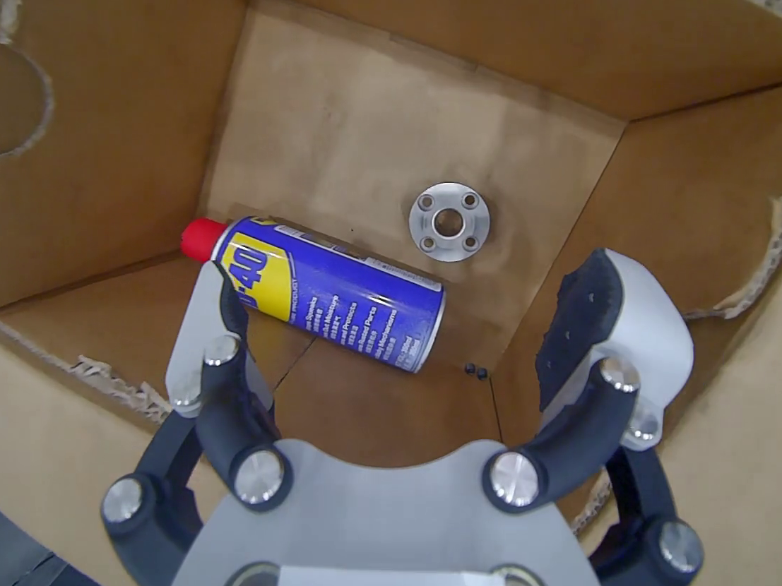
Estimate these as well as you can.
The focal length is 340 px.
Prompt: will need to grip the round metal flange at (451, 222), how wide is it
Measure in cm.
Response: About 5.6cm, judging by the image.

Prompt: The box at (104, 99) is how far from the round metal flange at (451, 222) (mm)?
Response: My estimate is 220mm.

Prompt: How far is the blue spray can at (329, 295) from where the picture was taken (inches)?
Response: The camera is 8.5in from the blue spray can at (329, 295).

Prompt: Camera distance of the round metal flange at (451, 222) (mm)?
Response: 244mm from the camera.

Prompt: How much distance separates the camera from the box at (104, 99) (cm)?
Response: Close to 17.9cm.

